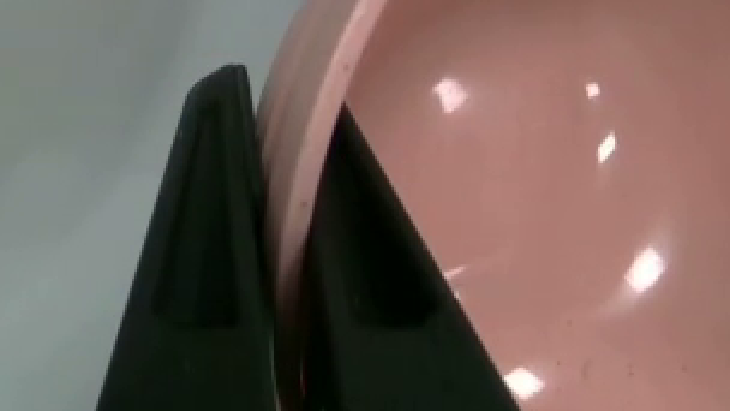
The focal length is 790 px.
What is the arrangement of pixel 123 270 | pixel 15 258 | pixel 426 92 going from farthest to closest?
pixel 123 270
pixel 15 258
pixel 426 92

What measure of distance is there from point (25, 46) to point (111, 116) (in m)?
0.052

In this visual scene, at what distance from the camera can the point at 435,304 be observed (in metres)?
0.088

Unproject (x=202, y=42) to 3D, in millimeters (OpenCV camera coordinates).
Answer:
(-54, -54, 256)

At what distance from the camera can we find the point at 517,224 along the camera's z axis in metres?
0.185

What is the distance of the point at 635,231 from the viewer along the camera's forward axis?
194mm

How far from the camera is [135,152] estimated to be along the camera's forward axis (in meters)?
0.269

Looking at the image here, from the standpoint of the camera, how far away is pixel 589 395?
7.48 inches

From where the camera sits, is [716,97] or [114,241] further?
[114,241]

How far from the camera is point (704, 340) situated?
0.195 m

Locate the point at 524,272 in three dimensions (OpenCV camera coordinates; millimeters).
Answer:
(34, 15, 188)

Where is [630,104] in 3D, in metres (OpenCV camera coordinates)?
(0.056, -0.022, 0.185)

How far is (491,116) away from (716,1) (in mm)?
50

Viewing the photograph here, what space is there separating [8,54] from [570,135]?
0.138 metres

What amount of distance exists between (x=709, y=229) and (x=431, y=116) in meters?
0.072

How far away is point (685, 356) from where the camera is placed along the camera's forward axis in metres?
0.195

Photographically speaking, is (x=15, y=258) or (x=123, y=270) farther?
(x=123, y=270)

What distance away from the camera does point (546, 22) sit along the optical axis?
17.0cm

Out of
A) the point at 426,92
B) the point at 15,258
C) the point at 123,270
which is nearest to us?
the point at 426,92

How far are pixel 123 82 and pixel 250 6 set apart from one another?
55 mm

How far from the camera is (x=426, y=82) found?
162mm

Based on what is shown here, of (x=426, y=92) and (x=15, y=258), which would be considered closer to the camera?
(x=426, y=92)
